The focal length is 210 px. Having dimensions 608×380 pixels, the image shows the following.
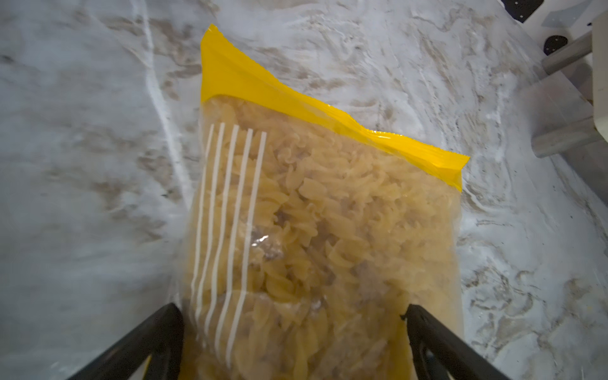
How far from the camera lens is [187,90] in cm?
12.5

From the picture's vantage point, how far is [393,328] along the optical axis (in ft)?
0.357

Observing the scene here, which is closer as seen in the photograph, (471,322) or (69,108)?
(69,108)

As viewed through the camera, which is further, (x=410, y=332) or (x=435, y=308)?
(x=435, y=308)

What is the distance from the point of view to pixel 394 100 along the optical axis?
18.5 centimetres

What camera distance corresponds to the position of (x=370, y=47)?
188 mm

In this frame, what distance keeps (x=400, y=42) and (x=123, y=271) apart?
0.269 metres

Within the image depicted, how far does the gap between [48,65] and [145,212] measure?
81 millimetres

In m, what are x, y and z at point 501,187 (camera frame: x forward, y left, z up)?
(0.216, -0.205, 0.013)

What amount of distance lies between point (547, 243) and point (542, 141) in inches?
4.37

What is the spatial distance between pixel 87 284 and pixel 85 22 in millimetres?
126

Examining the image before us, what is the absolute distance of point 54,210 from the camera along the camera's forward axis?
0.311 ft

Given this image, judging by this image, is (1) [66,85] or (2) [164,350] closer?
(2) [164,350]

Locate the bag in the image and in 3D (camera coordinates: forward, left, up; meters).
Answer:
[312,230], at (0.111, -0.007, -0.015)

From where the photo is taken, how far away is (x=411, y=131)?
185 millimetres

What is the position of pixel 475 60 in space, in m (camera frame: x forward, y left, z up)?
(0.246, -0.203, 0.152)

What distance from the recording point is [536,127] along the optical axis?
0.876ft

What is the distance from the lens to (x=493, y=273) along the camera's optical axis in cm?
18.6
